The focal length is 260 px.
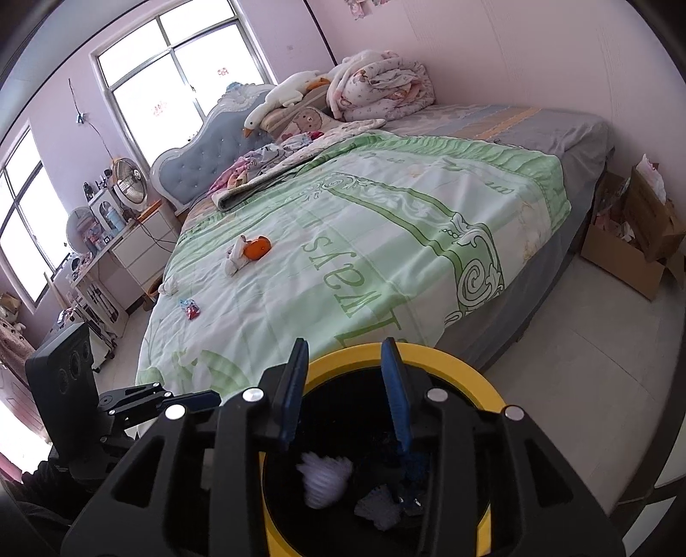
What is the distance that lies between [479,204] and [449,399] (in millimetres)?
431

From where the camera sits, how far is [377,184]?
616 millimetres

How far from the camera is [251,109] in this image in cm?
184.0

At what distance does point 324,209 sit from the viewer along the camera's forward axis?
23.93 inches

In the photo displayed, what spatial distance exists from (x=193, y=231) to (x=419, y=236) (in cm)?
95.5

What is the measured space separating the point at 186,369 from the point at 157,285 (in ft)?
5.667

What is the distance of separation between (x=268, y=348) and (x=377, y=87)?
5.014 feet

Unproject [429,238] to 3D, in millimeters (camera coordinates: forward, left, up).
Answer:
(387, -130, 61)

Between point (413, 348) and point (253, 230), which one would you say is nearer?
point (413, 348)

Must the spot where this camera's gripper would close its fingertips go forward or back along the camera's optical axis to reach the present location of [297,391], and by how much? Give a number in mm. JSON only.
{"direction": "back", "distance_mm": 37}

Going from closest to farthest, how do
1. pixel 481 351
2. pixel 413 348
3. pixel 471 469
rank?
1. pixel 471 469
2. pixel 413 348
3. pixel 481 351

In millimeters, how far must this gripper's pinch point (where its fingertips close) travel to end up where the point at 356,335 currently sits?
182

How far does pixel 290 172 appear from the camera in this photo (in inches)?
40.77

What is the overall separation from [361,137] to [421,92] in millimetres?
807

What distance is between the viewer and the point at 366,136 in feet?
3.415

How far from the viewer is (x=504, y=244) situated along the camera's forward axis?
14.31 inches

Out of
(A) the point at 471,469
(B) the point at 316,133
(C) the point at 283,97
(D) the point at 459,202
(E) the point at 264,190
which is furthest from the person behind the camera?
(C) the point at 283,97

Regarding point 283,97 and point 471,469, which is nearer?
point 471,469

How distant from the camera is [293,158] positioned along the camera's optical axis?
3.613 feet

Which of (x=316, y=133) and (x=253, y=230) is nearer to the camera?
(x=253, y=230)

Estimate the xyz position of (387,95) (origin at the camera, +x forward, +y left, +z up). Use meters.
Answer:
(1.295, -0.259, 1.099)

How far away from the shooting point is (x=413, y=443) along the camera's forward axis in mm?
65

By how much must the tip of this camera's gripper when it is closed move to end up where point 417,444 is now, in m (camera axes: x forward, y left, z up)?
(-0.064, -0.021, -0.013)

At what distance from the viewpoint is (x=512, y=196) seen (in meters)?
0.388

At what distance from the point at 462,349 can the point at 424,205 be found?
0.874ft

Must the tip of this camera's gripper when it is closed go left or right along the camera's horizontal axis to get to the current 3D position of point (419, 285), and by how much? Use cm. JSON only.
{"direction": "right", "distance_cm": 9.3}

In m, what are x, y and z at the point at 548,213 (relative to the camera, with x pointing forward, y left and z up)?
(0.402, -0.410, 0.131)
